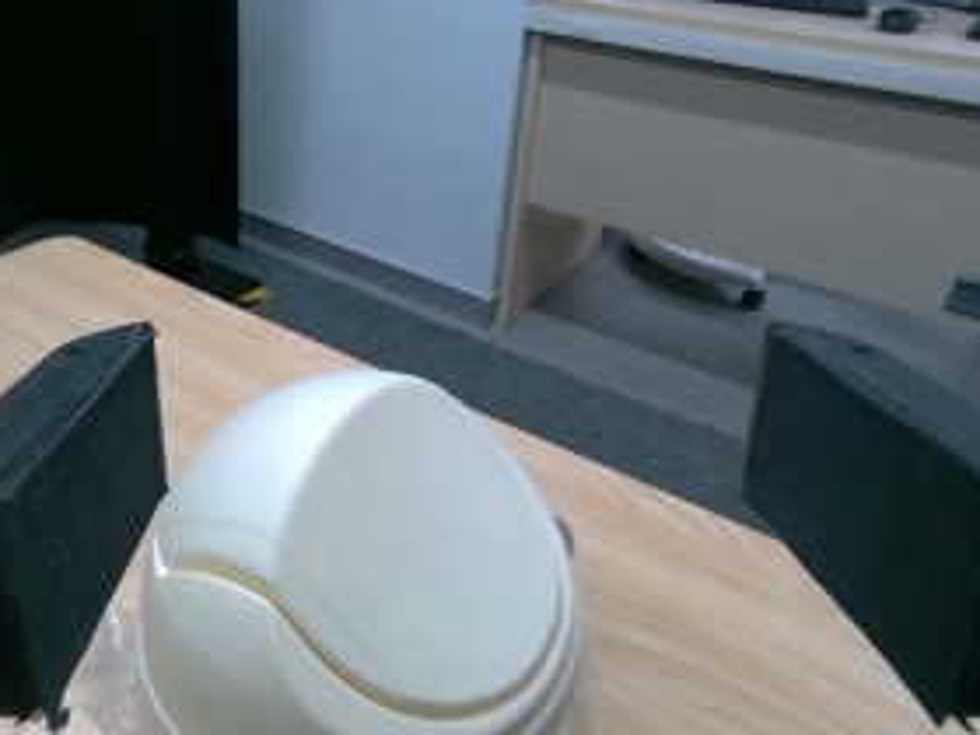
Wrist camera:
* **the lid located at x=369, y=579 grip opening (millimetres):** 105
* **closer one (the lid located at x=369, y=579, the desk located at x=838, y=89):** lid
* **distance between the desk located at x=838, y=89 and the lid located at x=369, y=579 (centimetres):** 127.1
